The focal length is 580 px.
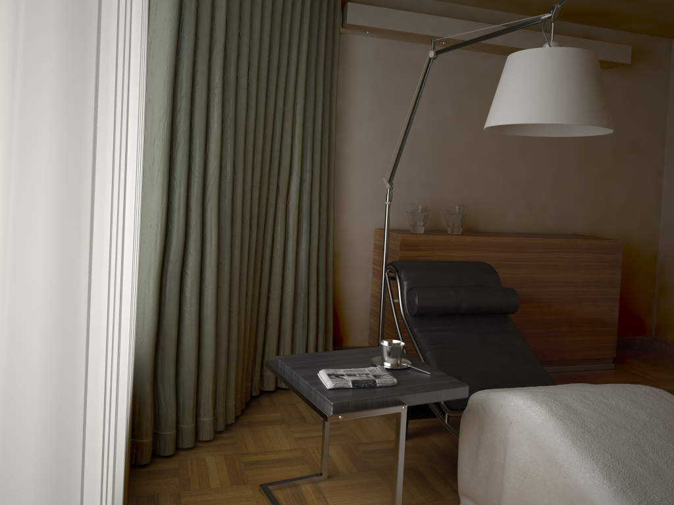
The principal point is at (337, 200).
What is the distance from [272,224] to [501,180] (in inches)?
75.2

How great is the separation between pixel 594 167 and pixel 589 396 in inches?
114

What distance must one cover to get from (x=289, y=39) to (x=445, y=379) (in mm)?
1959

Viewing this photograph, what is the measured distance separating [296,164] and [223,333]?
103 cm

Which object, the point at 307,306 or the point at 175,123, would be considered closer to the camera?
the point at 175,123

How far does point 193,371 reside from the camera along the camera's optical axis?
8.13 feet

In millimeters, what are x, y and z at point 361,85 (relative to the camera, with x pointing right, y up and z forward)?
(163, 759, 3851)

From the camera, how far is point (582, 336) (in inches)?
155

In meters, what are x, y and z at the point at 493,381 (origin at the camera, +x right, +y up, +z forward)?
(0.68, -0.79, 2.53)

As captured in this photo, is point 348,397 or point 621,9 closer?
point 348,397

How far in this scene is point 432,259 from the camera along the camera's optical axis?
357 centimetres

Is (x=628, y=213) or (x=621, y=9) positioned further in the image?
(x=628, y=213)

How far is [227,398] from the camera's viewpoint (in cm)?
274

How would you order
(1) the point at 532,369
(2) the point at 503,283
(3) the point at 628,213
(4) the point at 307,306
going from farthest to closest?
(3) the point at 628,213 → (2) the point at 503,283 → (4) the point at 307,306 → (1) the point at 532,369

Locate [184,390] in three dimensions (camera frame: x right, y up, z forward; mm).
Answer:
(-647, -807, 2468)

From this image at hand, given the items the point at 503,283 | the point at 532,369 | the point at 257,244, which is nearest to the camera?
the point at 532,369

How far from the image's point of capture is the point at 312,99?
3.32m

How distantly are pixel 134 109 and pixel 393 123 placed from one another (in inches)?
115

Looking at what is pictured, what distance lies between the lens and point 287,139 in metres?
3.15

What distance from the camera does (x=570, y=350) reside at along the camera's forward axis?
390cm

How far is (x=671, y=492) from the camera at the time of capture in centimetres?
157

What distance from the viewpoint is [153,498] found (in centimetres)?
211

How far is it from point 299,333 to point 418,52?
2037 millimetres
